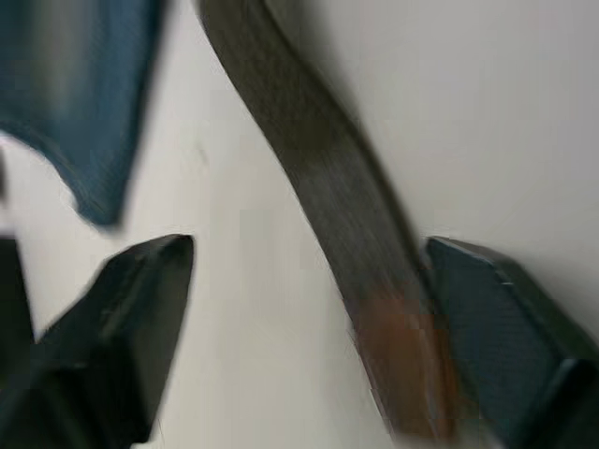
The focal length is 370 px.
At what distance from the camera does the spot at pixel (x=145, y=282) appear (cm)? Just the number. 6.5
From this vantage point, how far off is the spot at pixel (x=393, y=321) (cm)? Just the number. 9.3
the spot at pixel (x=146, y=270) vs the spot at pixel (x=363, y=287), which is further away spot at pixel (x=363, y=287)
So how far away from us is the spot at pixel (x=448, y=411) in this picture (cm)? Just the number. 8.5
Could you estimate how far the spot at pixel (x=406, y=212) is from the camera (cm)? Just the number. 10.7
